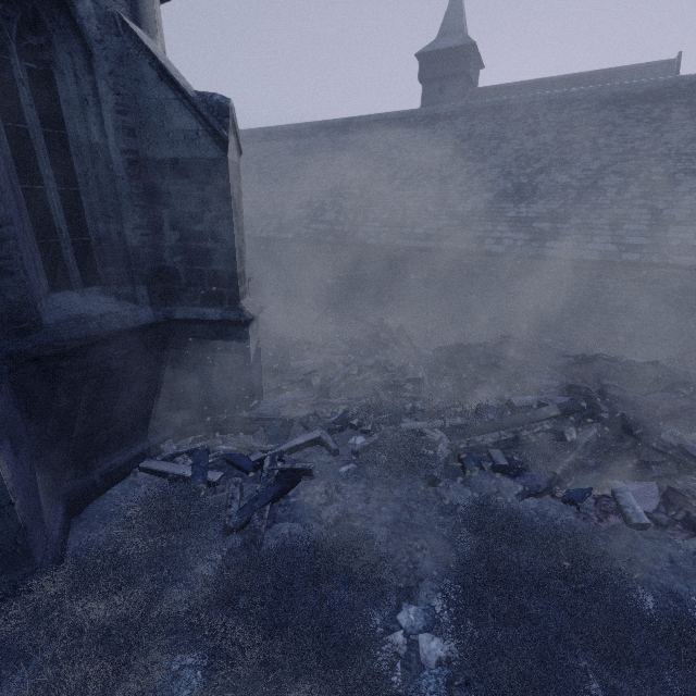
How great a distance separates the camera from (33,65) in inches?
160

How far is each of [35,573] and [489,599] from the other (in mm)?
4657

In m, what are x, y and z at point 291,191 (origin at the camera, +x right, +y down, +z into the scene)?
(-2.88, -8.03, 17.91)

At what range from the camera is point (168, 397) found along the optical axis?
239 inches

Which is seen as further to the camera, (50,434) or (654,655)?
(50,434)

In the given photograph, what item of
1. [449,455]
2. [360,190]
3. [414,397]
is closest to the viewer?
[449,455]

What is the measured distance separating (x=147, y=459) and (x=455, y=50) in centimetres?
3232

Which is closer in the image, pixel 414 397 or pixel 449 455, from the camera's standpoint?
pixel 449 455

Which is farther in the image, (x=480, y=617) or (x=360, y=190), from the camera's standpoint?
(x=360, y=190)

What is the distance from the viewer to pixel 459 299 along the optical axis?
43.3 ft

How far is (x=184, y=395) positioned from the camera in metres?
6.20

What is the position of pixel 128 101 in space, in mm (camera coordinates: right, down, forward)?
(-2930, -3293, 4652)

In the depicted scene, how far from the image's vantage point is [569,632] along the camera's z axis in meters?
3.37

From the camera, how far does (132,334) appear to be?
5.14 meters

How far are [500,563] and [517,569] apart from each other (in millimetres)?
341

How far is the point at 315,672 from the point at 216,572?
1654mm

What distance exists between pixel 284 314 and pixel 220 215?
798 cm

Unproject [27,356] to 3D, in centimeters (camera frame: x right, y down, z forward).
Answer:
(-363, 9, 394)

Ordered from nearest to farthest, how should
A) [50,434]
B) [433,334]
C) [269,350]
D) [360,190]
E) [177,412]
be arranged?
[50,434], [177,412], [269,350], [433,334], [360,190]

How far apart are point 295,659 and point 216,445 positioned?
355cm

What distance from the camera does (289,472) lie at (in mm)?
5324

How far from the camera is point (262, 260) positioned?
17.3 m

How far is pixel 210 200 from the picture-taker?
5.14 metres
